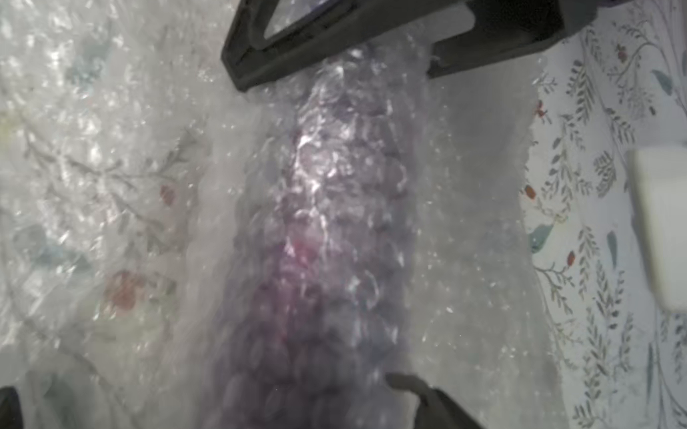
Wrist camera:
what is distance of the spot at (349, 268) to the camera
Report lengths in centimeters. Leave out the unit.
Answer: 12.5
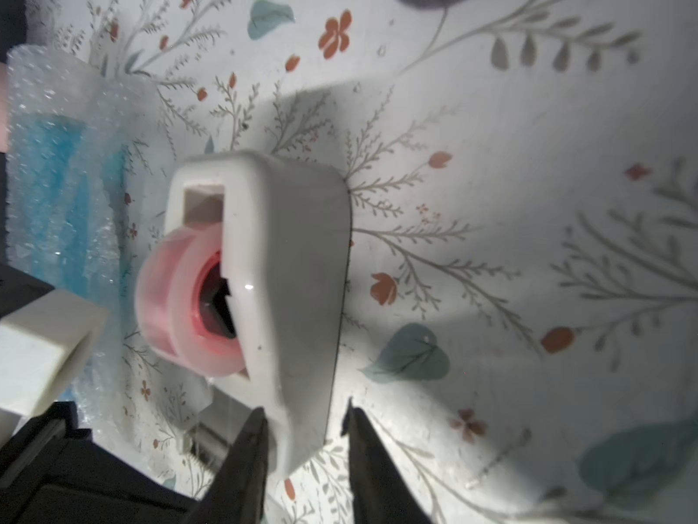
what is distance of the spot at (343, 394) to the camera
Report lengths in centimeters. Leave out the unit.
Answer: 12.5
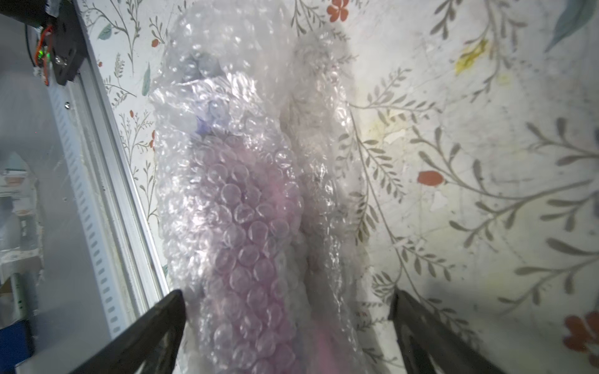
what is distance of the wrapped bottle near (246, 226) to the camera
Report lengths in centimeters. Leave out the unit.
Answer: 9.5
